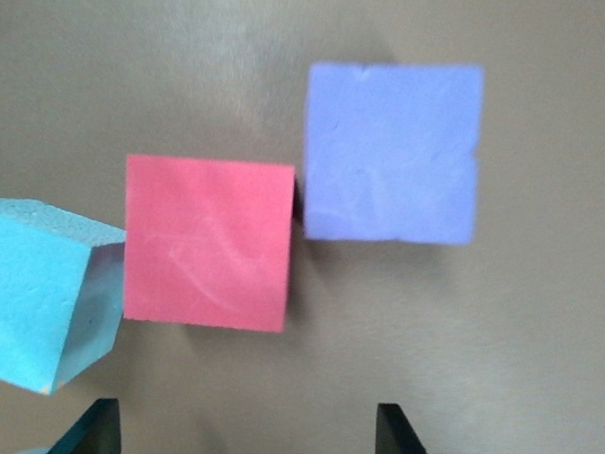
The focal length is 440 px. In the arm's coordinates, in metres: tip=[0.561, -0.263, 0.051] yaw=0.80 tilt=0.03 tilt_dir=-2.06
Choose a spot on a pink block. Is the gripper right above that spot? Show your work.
Pink block: pixel (208, 221)
Going straight down, the gripper lands at: (259, 372)
Error right in the picture ~ -0.012 m
Error up in the picture ~ 0.077 m
Picture right, in the arm's axes = (cos(yaw), sin(yaw)) = (cos(0.80), sin(0.80)) = (0.697, 0.717)
Picture up, in the arm's axes = (-sin(yaw), cos(yaw)) = (-0.717, 0.697)
Move = error right * picture right + error up * picture up = -0.012 * (0.697, 0.717) + 0.077 * (-0.717, 0.697) = (-0.064, 0.045) m
Goal = tip + move = (0.561, -0.263) + (-0.064, 0.045) = (0.497, -0.218) m
Distance to move = sqrt((-0.064)**2 + 0.045**2) = 0.078 m
Lined up (within 0.02 m)? 0.078 >= 0.02, so no
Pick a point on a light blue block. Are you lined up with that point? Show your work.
Light blue block: pixel (20, 297)
Going straight down, the gripper lands at: (259, 372)
Error right in the picture ~ -0.084 m
Error up in the picture ~ 0.049 m
Picture right, in the arm's axes = (cos(yaw), sin(yaw)) = (cos(0.80), sin(0.80)) = (0.697, 0.717)
Picture up, in the arm's axes = (-sin(yaw), cos(yaw)) = (-0.717, 0.697)
Move = error right * picture right + error up * picture up = -0.084 * (0.697, 0.717) + 0.049 * (-0.717, 0.697) = (-0.094, -0.026) m
Goal = tip + move = (0.561, -0.263) + (-0.094, -0.026) = (0.467, -0.289) m
Distance to move = sqrt((-0.094)**2 + (-0.026)**2) = 0.098 m
Lined up (within 0.02 m)? 0.098 >= 0.02, so no
